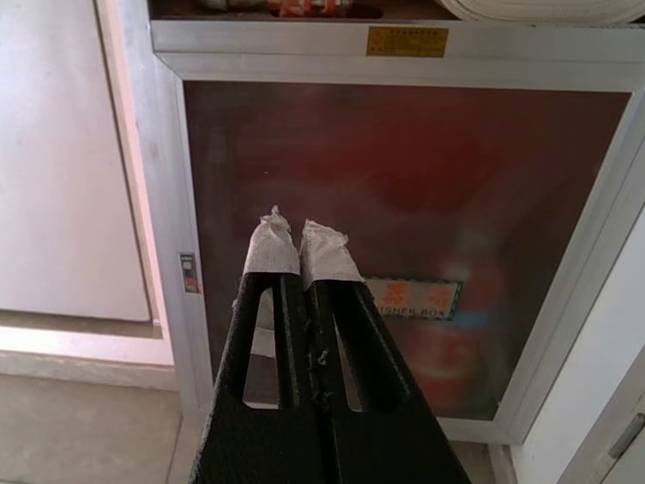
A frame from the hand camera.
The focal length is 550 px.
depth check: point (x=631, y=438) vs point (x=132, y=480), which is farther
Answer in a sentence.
Point (x=132, y=480) sits farther back.
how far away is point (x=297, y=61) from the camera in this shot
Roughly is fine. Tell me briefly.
70cm or so.
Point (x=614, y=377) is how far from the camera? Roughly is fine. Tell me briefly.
Estimated at 83cm.
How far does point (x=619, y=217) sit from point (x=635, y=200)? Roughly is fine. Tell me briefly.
Around 3cm.
